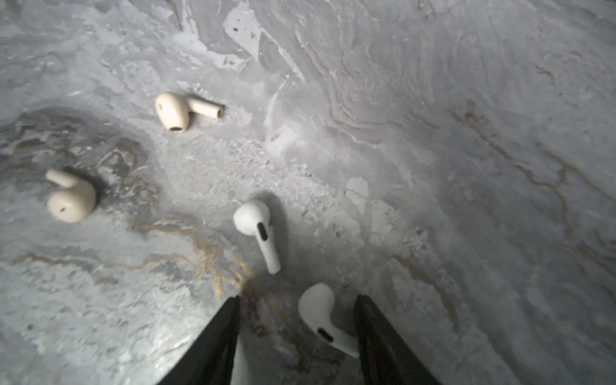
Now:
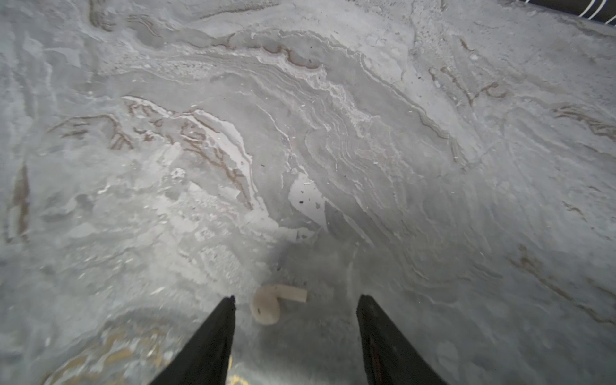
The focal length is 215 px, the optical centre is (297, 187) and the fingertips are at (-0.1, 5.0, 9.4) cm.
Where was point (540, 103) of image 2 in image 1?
out of view
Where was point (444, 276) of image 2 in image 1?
[374, 118]
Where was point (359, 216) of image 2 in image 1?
[295, 50]
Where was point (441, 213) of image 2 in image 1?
[388, 58]
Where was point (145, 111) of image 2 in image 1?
out of view
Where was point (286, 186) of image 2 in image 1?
[222, 12]
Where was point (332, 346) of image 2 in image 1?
[239, 165]
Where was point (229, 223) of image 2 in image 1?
[155, 41]
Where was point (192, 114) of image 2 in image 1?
out of view
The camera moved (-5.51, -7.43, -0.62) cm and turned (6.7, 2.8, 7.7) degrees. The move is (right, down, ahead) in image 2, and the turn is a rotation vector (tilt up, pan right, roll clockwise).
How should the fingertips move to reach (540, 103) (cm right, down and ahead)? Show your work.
In image 1: out of view, so can't triangulate
Estimated depth ≈ 15.9 cm
Right of the camera ≈ 18.1 cm
Down from the camera ≈ -5.8 cm
From the fingertips = (right, down, depth) - fingertips = (18.1, -5.8, 15.9) - (-0.1, 5.0, 9.4) = (18.2, -10.8, 6.5) cm
Between the fingers? no
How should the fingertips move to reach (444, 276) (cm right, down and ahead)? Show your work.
In image 1: (374, 118)
Lens distortion: small
Corrected for the turn = (374, 118) rotated by (-6.7, -2.8, -7.7) degrees = (352, 137)
Parallax in y = 137 - 276 = -139 px
Pixels from centre = 137 - 187 = -50 px
Depth = (focal length · move down - pixels from centre · move ahead) / parallax = (215 · (-7.43) - (-50) · (-0.62)) / (-139) = (-1597.45 - 31) / (-139) = -1628.45 / (-139) = 11.7 cm
Right of the camera ≈ 8.1 cm
Down from the camera ≈ 4.6 cm
From the fingertips = (right, down, depth) - fingertips = (8.1, 4.6, 11.7) - (-0.1, 5.0, 9.4) = (8.2, -0.4, 2.3) cm
Between the fingers? no
